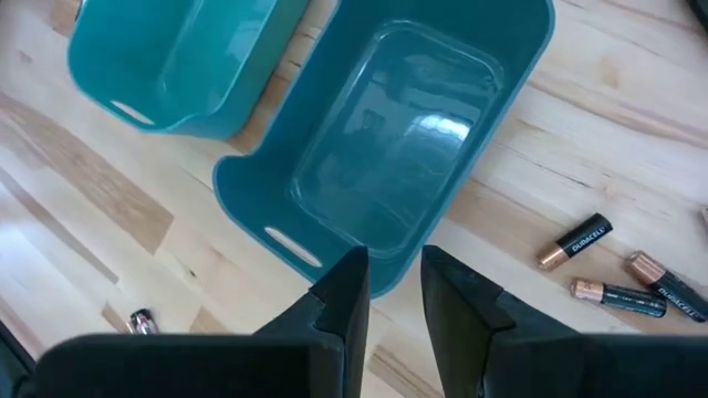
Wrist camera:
> Which horizontal direction in the frame should the gripper slide to get away from the black-and-copper battery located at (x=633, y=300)?
left
> Must the teal tray located at (x=173, y=59) travel right to line up horizontally with the gripper, which stays where it is? Reply YES or NO.
YES
> The black-and-copper battery is staying where it is; to get the teal tray located at (x=173, y=59) there, must it go farther from the camera or closer to it?
closer
> From the black-and-copper battery, is the teal tray located at (x=173, y=59) down or up in the frame?
up
